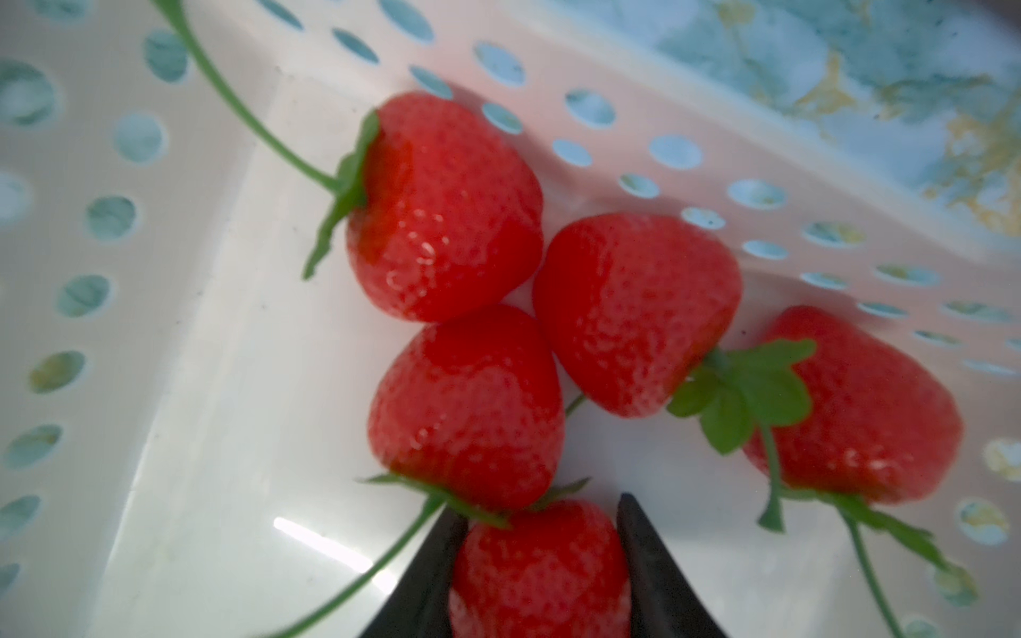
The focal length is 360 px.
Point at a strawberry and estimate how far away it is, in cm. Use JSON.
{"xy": [538, 569], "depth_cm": 6.7}
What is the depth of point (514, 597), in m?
0.066
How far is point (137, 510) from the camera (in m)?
0.090
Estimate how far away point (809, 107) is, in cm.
9.8
